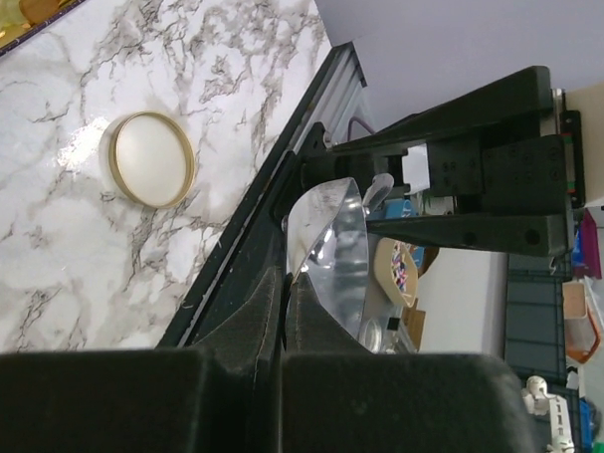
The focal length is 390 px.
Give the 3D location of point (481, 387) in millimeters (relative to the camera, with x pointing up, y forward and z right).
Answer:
(-13, 31, 14)

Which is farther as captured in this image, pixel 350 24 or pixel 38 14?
pixel 350 24

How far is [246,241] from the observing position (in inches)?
18.60

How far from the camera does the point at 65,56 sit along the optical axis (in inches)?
11.49

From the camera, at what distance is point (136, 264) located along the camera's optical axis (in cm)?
34.3

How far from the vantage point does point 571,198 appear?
192 millimetres

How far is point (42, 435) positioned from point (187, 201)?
0.378 metres

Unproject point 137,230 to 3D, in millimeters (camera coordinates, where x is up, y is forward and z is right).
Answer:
(-4, 344, -145)

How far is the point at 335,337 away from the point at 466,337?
242.3 centimetres

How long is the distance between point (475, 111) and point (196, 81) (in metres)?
0.297

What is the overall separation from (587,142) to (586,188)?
0.023 metres

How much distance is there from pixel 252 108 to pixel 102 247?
253 mm

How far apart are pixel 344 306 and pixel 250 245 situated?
320mm

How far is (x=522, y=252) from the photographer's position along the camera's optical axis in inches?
7.73

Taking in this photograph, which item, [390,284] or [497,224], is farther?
[390,284]

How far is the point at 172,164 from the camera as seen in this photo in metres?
0.375

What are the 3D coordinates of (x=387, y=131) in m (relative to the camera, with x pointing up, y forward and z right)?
(0.056, 0.228, 0.050)

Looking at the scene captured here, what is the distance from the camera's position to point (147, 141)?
1.150 ft

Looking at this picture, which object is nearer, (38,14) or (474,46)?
(38,14)

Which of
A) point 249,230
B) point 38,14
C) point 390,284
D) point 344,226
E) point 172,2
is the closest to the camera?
point 344,226

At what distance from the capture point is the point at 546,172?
0.194 meters

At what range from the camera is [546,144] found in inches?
7.59

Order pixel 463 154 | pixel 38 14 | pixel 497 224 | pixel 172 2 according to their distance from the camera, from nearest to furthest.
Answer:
pixel 497 224 → pixel 463 154 → pixel 38 14 → pixel 172 2
